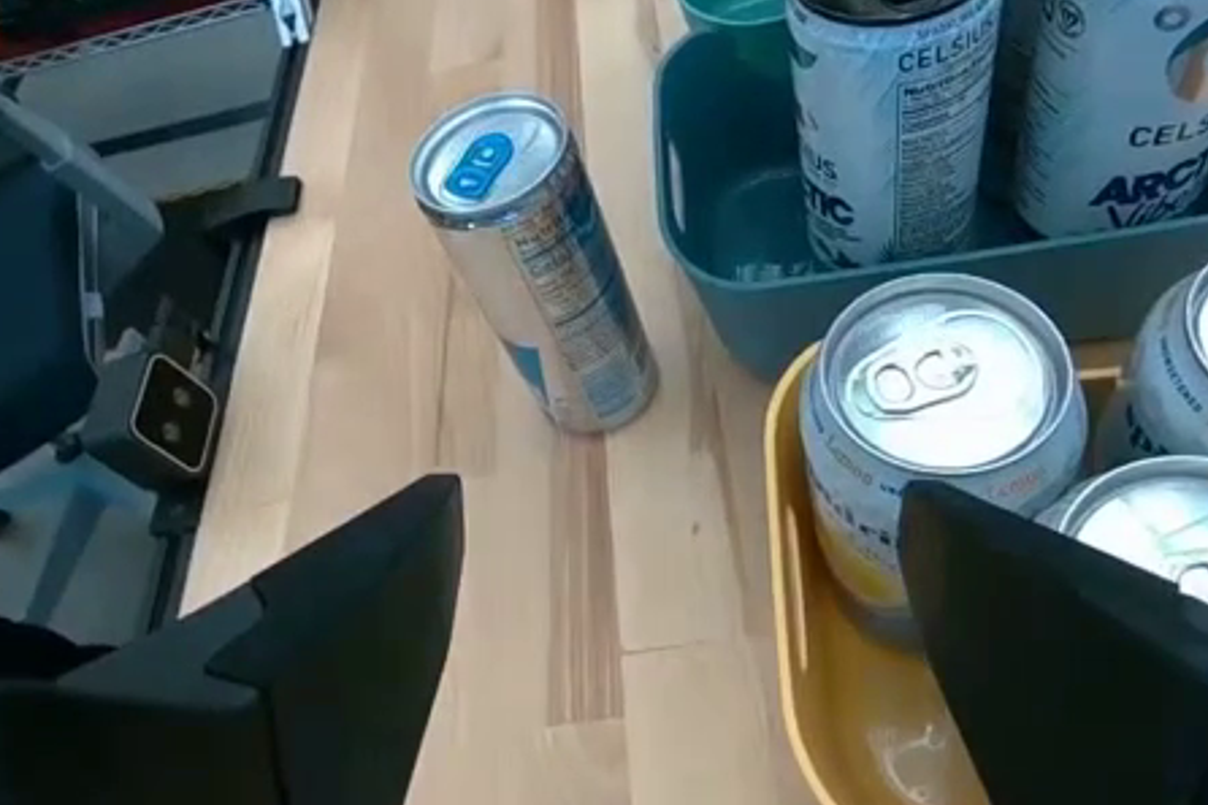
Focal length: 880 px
- I need the width of the can at (499, 174). Answer in a sentence.
- I'd say 0.049 m.
- Please tell me the depth of the can at (499, 174) as seen from the camera. Tell me briefly.
- 0.264 m.
